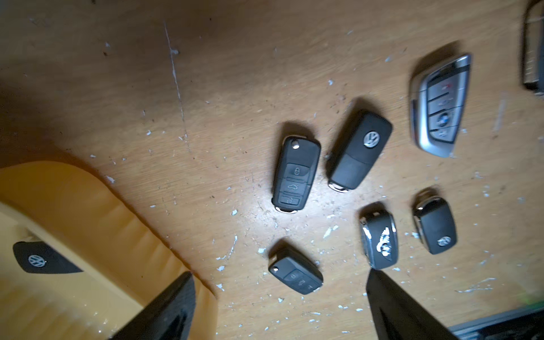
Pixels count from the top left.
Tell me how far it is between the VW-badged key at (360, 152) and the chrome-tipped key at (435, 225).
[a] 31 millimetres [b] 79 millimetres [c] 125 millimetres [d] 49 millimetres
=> c
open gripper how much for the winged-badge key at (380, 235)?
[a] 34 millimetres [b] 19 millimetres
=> a
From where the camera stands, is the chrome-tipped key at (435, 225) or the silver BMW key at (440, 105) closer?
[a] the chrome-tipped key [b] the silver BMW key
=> b
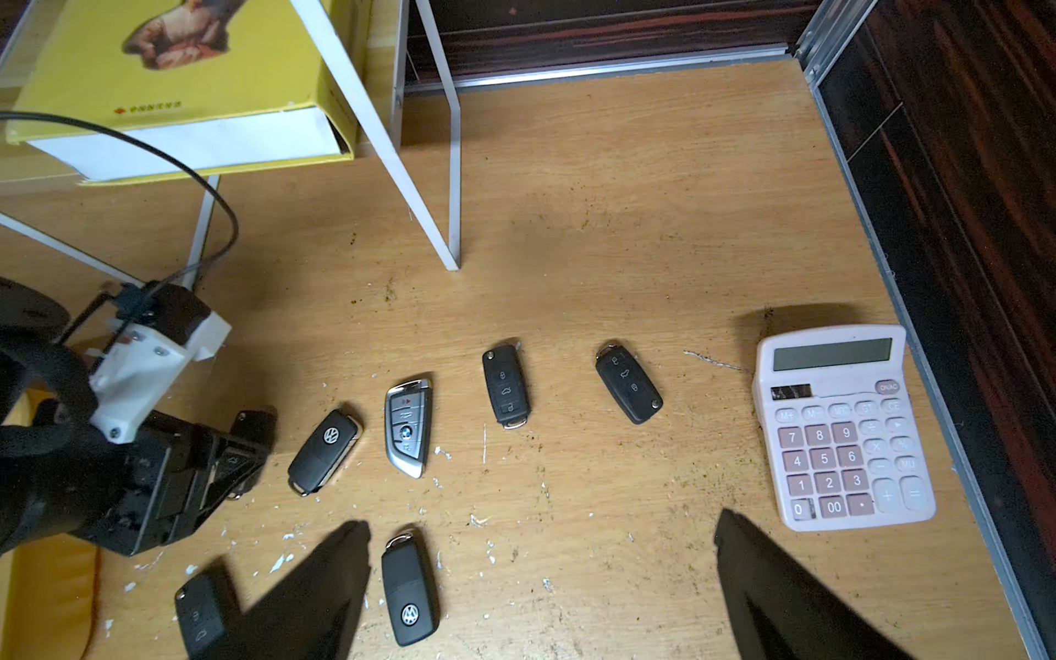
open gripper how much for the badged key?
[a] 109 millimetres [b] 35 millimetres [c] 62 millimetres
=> b
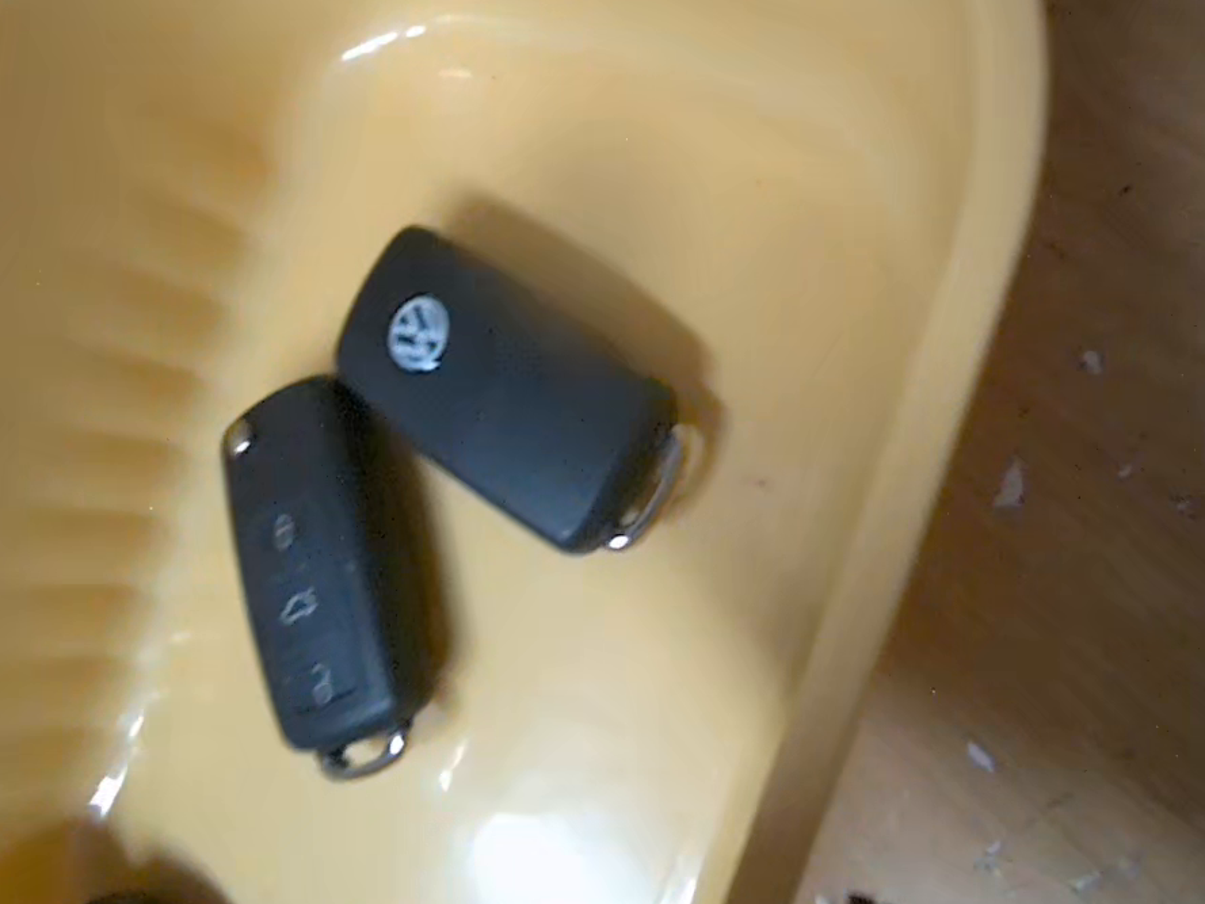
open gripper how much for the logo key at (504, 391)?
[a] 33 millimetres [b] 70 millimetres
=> a
